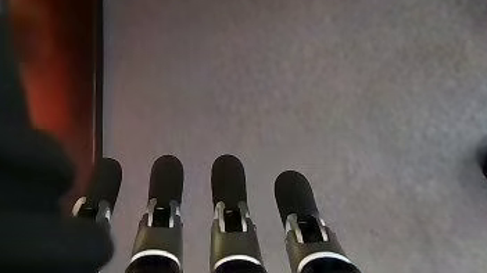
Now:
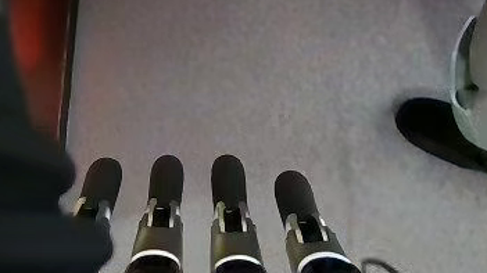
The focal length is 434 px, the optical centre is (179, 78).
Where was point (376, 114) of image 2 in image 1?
[457, 165]
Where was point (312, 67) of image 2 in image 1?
[374, 116]
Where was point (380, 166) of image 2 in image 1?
[472, 224]
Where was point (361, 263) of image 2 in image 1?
out of view
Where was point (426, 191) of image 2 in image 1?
out of view
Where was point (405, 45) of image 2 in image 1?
[478, 87]
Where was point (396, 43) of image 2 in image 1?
[466, 86]
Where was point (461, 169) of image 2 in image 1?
out of view
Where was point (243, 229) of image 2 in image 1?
on the gripper
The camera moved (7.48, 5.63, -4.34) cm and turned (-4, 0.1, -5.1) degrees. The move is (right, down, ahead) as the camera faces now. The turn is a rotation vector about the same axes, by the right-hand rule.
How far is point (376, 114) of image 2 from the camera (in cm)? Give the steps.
Match in image 1: (457, 165)
Lens distortion: too large to triangulate
Depth by eye ≈ 66.6 cm
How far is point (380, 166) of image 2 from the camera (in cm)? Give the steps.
Match in image 1: (472, 224)
Lens distortion: too large to triangulate
Depth by eye ≈ 64.8 cm
